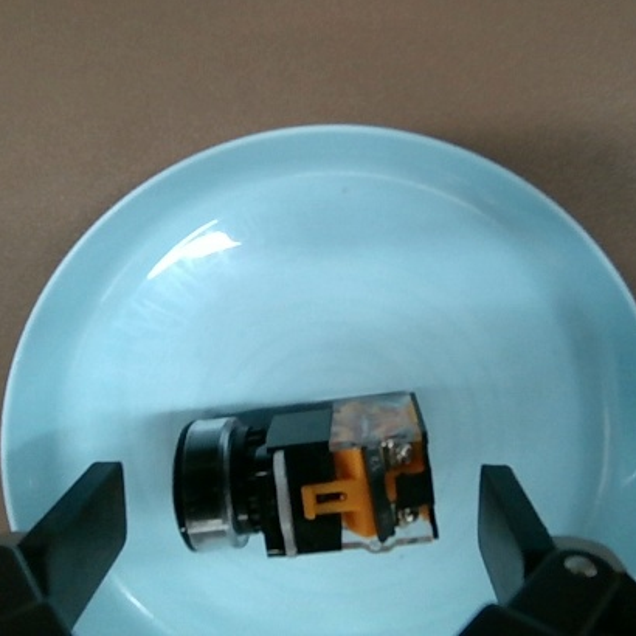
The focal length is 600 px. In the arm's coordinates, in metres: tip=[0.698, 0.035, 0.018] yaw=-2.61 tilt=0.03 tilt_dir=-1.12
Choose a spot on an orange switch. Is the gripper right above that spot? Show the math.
Orange switch: pixel (306, 492)
Where the gripper would land: (302, 497)
Error right in the image ≈ 0.002 m
Error up in the image ≈ 0.007 m
Image right, in the arm's axes = (cos(yaw), sin(yaw)) = (cos(-2.61), sin(-2.61)) = (-0.862, -0.507)
Image up, in the arm's axes = (-sin(yaw), cos(yaw)) = (0.507, -0.862)
Move = error right × image right + error up × image up = 0.002 × (-0.862, -0.507) + 0.007 × (0.507, -0.862) = (0.002, -0.007) m
Goal = tip + move = (0.698, 0.035) + (0.002, -0.007) = (0.700, 0.028) m
Distance to move = √(0.002² + (-0.007)²) = 0.007 m
Lined up (within 0.02 m)? 0.007 < 0.02, so yes
